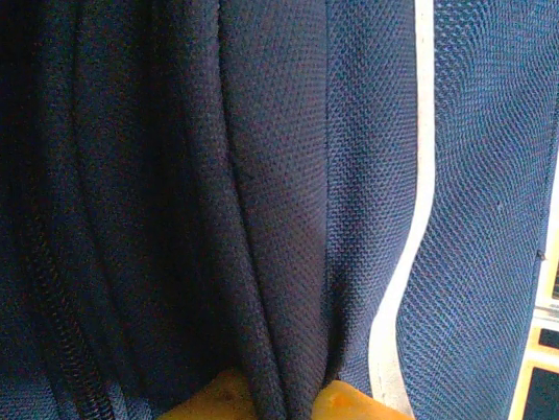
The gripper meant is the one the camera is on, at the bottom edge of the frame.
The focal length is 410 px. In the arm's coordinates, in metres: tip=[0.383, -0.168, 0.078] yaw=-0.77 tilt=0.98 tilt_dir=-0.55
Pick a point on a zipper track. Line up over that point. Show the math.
Zipper track: at (54, 313)
Going straight down, the gripper lands at: (205, 372)
Gap right in the picture ~ -0.022 m
Gap up in the picture ~ 0.017 m
Picture right, in the arm's axes = (cos(yaw), sin(yaw)) = (cos(-0.77), sin(-0.77)) = (0.718, -0.696)
Picture up, in the arm's axes = (-sin(yaw), cos(yaw)) = (0.696, 0.718)
Move = gap right * picture right + gap up * picture up = -0.022 * (0.718, -0.696) + 0.017 * (0.696, 0.718) = (-0.004, 0.028) m
New position = tip + move = (0.383, -0.168) + (-0.004, 0.028) = (0.379, -0.140) m
Distance to move = sqrt((-0.004)**2 + 0.028**2) = 0.028 m
Already lined up (within 0.02 m)? 0.028 >= 0.02, so no
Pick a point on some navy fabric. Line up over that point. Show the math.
Navy fabric: at (273, 304)
Going straight down, the gripper lands at: (205, 372)
Gap right in the picture ~ -0.009 m (measured parallel to the ground, though from here the point appears right of the landing spot)
Gap up in the picture ~ 0.028 m
Picture right, in the arm's axes = (cos(yaw), sin(yaw)) = (cos(-0.77), sin(-0.77)) = (0.718, -0.696)
Picture up, in the arm's axes = (-sin(yaw), cos(yaw)) = (0.696, 0.718)
Move = gap right * picture right + gap up * picture up = -0.009 * (0.718, -0.696) + 0.028 * (0.696, 0.718) = (0.013, 0.026) m
New position = tip + move = (0.383, -0.168) + (0.013, 0.026) = (0.396, -0.142) m
Distance to move = sqrt(0.013**2 + 0.026**2) = 0.029 m
Already lined up (within 0.02 m)? 0.029 >= 0.02, so no
